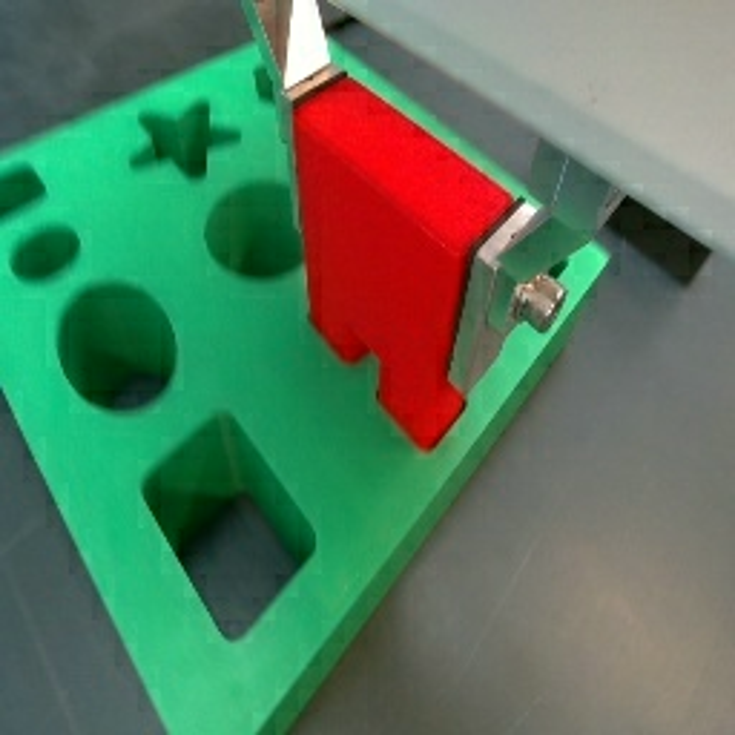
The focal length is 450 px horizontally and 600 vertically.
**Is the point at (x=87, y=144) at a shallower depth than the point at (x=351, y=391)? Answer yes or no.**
no

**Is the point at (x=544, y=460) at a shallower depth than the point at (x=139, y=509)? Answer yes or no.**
no

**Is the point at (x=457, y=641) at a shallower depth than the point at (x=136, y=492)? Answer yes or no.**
no

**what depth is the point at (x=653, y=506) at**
21.4 cm

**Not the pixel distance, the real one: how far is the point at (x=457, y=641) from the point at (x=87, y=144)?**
24.6 cm

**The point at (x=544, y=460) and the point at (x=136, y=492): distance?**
18.0 cm

